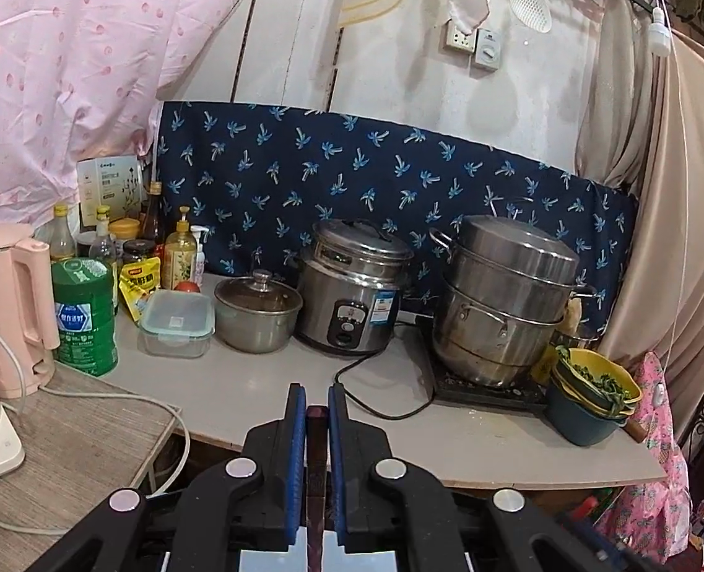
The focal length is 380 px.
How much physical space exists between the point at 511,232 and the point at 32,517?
0.853 m

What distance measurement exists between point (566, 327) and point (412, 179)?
541mm

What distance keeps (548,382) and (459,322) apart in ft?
0.964

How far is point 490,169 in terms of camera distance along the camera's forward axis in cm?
94.4

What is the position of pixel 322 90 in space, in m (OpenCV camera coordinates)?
(-0.075, -0.559, 0.984)

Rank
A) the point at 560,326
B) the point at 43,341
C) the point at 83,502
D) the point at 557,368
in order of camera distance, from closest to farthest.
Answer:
the point at 83,502
the point at 43,341
the point at 557,368
the point at 560,326

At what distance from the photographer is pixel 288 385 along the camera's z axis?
68.6 centimetres

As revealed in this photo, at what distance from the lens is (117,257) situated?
0.746 meters

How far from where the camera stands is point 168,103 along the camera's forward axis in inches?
35.19

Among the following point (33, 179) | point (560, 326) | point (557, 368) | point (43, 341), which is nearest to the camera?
point (43, 341)

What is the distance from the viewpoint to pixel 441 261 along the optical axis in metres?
1.042

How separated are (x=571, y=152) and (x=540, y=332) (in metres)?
0.705

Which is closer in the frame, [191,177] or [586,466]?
[586,466]

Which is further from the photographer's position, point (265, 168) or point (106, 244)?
point (265, 168)

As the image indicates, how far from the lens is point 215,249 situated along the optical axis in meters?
1.071

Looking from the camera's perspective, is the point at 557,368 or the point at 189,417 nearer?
the point at 189,417

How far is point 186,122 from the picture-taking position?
0.918 metres

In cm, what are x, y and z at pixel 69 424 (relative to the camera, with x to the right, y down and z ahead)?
(-38.9, 19.4, 39.6)

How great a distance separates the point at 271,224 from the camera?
3.408ft

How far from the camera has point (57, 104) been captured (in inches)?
20.48

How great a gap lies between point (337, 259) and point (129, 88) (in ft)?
2.095

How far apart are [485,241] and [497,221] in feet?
0.206

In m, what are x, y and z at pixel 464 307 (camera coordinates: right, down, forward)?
(0.222, 0.042, 0.730)
